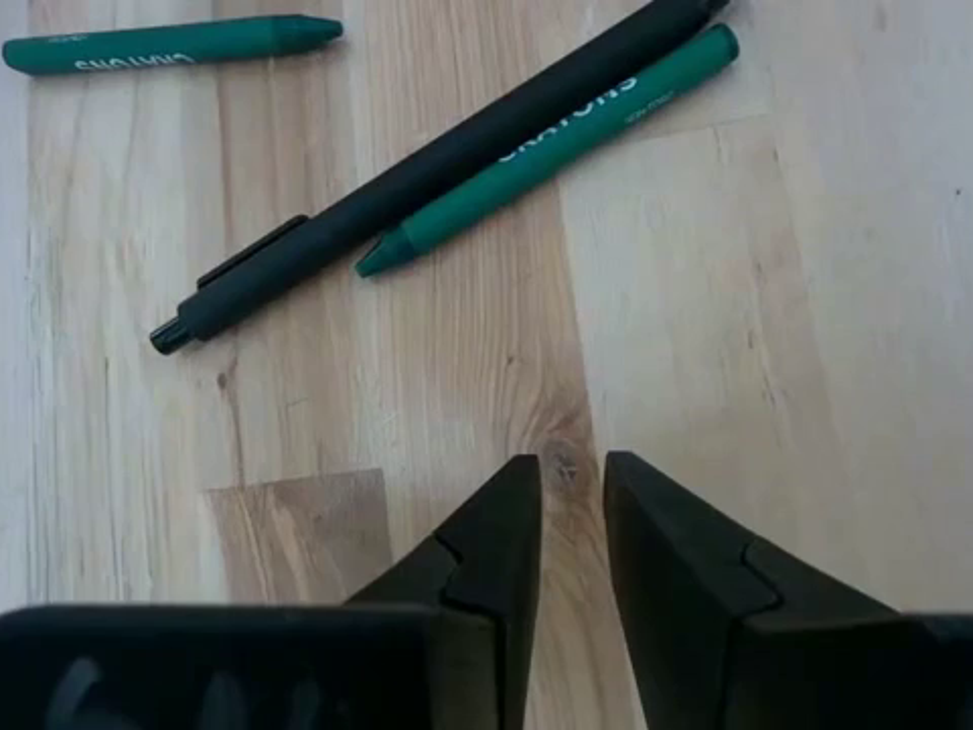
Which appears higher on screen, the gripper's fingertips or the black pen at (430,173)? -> the black pen at (430,173)
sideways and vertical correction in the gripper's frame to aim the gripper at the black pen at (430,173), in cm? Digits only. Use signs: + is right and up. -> (-2.8, 4.7)
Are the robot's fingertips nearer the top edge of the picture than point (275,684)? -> yes
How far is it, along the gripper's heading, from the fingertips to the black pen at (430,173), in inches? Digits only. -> 1.8
